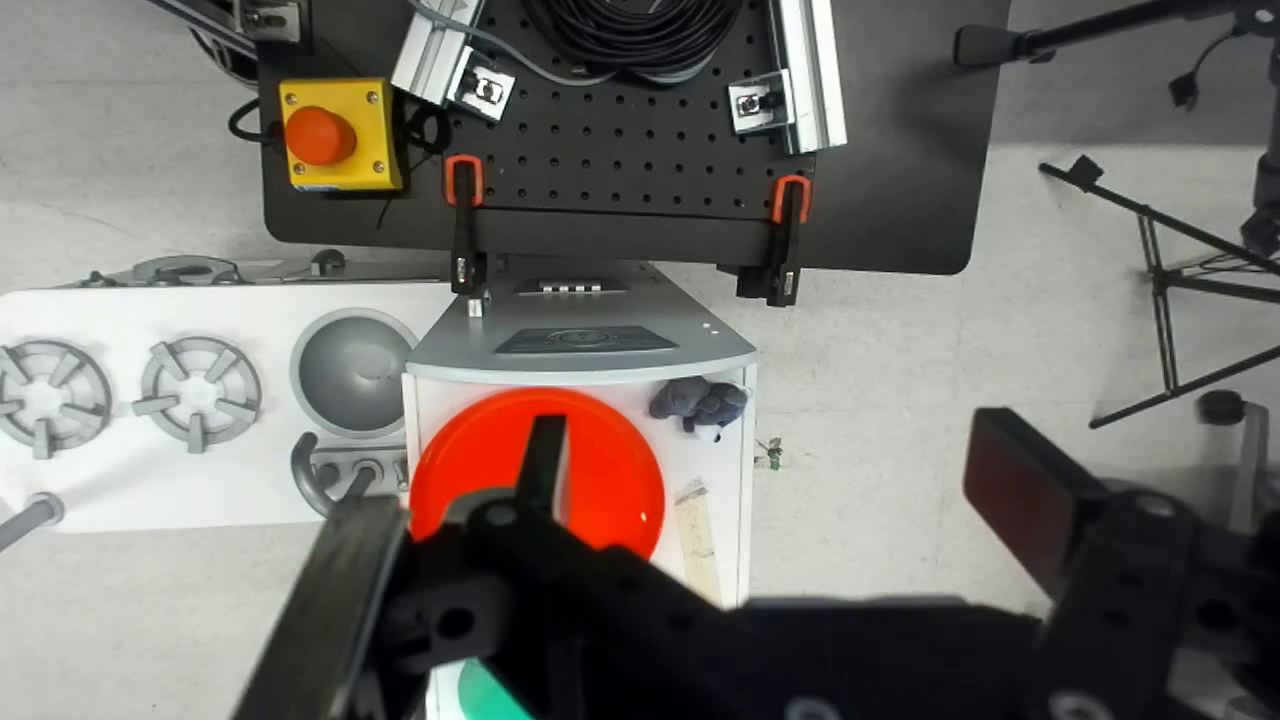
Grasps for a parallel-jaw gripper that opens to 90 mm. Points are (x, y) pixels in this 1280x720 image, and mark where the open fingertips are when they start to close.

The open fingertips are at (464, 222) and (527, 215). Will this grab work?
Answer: No

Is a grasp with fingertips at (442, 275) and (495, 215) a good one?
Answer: No

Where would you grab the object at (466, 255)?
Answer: [[443, 223], [488, 223]]

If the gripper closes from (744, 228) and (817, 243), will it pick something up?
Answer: Yes

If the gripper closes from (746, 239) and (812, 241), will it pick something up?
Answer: Yes

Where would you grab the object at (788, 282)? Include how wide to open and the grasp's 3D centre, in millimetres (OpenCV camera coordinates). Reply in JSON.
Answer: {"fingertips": [[744, 245], [814, 253]], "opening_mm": 61, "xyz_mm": [120, -92, 618]}

